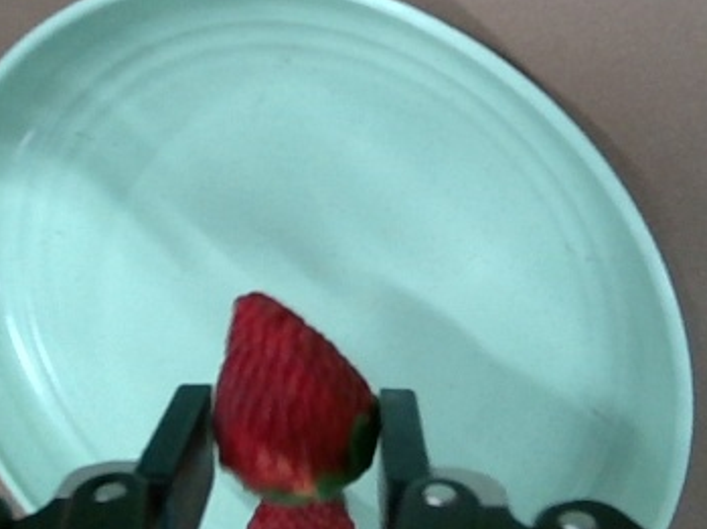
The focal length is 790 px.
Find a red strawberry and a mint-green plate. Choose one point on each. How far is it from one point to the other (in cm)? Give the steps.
Red strawberry: at (298, 424), depth ≈ 14.0 cm
Mint-green plate: at (211, 134), depth ≈ 20.3 cm
Offset across the image ≈ 6.0 cm
Depth offset = 20.3 - 14.0 = 6.3 cm
Distance = sqrt(offset across the image^2 + depth offset^2) = sqrt(6.0^2 + 6.3^2) = 8.7 cm
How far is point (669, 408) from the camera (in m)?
0.169
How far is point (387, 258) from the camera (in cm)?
19.8
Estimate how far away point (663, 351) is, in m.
0.166
